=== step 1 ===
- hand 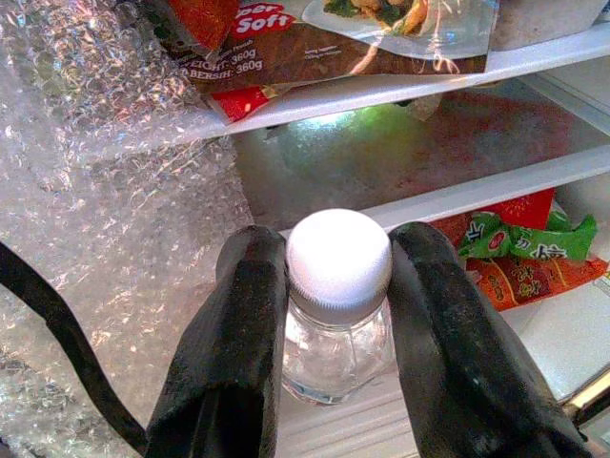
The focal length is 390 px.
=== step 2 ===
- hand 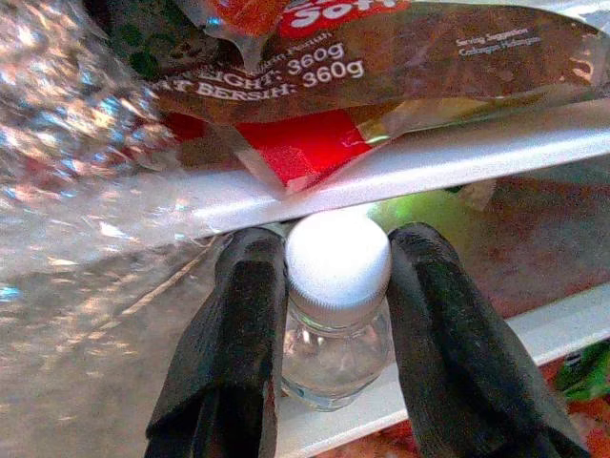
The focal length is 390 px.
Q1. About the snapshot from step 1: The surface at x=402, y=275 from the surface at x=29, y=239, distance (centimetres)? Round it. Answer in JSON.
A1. {"answer_cm": 16}

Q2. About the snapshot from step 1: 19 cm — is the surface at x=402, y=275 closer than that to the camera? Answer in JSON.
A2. {"answer": true}

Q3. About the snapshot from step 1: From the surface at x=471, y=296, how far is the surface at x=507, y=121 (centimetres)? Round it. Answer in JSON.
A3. {"answer_cm": 54}

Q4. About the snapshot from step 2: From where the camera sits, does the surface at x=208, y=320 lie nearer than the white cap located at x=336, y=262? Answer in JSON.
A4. {"answer": true}

